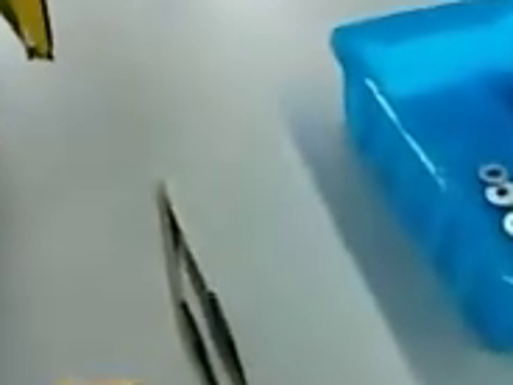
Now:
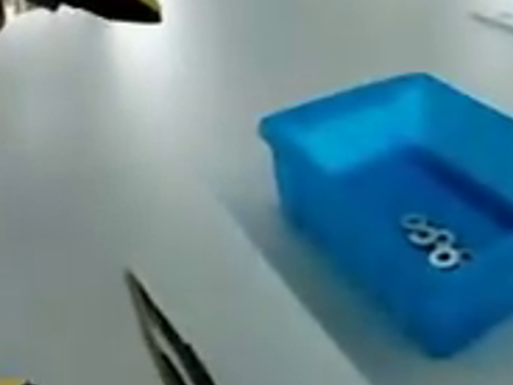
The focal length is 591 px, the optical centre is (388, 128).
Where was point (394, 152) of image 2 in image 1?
[484, 80]
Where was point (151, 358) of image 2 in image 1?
[172, 304]
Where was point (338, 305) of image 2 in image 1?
[392, 264]
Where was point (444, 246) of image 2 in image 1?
out of view
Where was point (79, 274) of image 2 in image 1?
[111, 183]
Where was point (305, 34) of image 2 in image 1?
out of view
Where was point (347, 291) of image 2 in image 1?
[404, 247]
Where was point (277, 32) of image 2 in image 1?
out of view
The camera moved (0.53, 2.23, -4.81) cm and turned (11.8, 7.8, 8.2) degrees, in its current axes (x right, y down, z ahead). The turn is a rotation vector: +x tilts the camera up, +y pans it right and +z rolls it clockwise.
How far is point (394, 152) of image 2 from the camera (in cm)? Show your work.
In image 1: (484, 80)
Lens distortion: small
With the camera's turn undone = (484, 80) rotated by (-11.8, -7.8, -8.2) degrees = (404, 194)
Disparity in y = 194 - 152 = 42 px
Pixels from centre = 194 - 128 = 66 px
Depth = (focal length * move down - pixels from centre * move ahead) / disparity = (591 * 2.23 - 66 * (-4.81)) / 42 = (1317.93 - (-317.46)) / 42 = 1635.39 / 42 = 38.9 cm
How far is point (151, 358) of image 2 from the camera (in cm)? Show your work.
In image 1: (172, 304)
Lens distortion: too large to triangulate
Estimated depth ~ 24.0 cm
